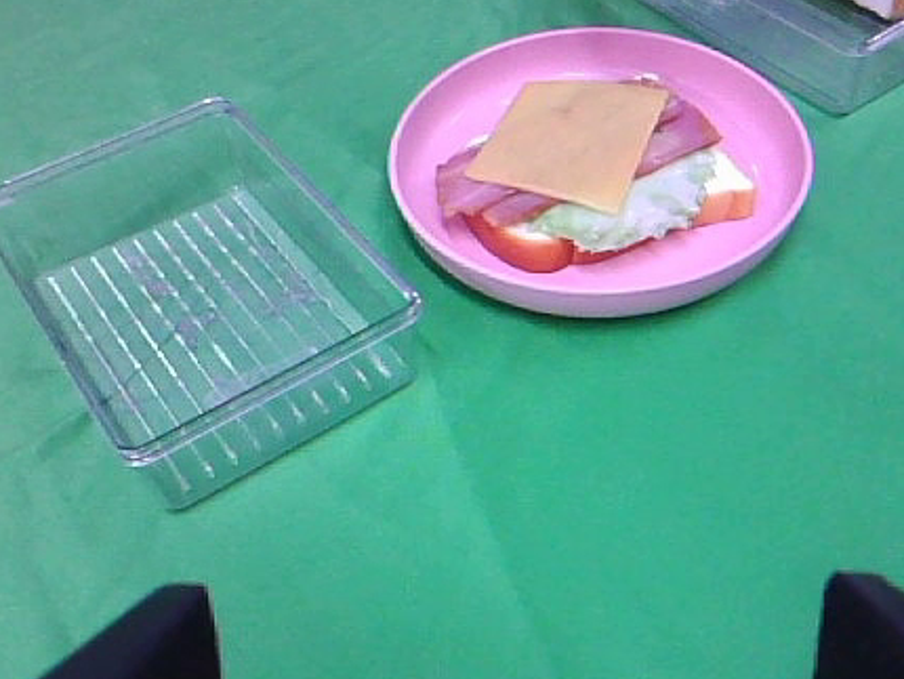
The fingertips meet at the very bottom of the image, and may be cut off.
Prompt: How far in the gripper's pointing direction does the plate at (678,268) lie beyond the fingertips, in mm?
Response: 385 millimeters

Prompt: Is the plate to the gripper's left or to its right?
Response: right

